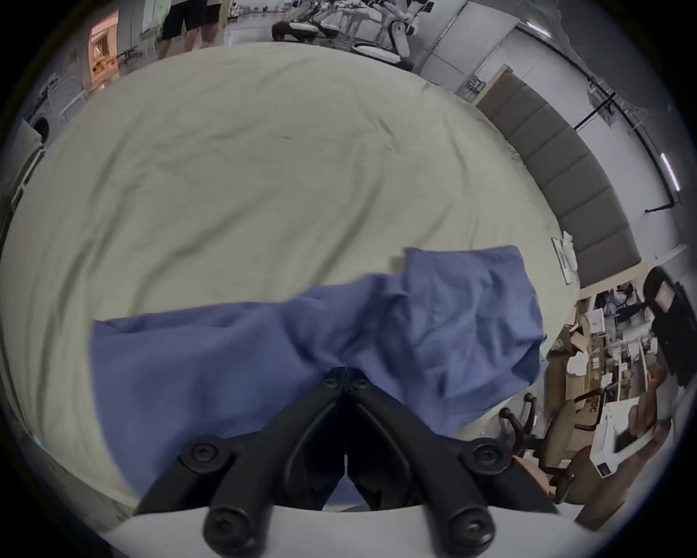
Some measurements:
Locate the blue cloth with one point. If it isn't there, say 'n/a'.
(452, 320)
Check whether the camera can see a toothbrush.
no
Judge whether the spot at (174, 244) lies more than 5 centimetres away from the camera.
yes
